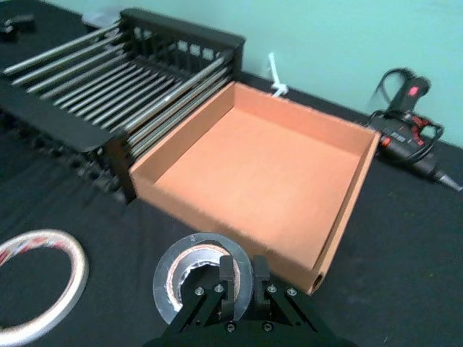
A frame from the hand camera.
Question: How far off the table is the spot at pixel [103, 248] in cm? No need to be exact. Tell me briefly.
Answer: It's 0cm up.

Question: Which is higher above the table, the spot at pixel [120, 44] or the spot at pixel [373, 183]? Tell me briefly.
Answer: The spot at pixel [120, 44] is higher.

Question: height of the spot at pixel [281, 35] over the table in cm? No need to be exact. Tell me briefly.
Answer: Its height is 7cm.

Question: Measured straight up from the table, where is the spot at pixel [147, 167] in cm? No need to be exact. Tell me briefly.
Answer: Its height is 3cm.

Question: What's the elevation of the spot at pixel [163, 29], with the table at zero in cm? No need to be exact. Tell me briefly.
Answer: It's 8cm up.

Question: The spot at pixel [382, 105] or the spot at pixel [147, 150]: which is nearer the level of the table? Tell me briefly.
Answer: It's the spot at pixel [382, 105].

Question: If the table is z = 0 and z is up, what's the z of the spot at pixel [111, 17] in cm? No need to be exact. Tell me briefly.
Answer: It's 5cm up.

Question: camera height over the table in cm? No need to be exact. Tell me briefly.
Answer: The camera is at 24cm.

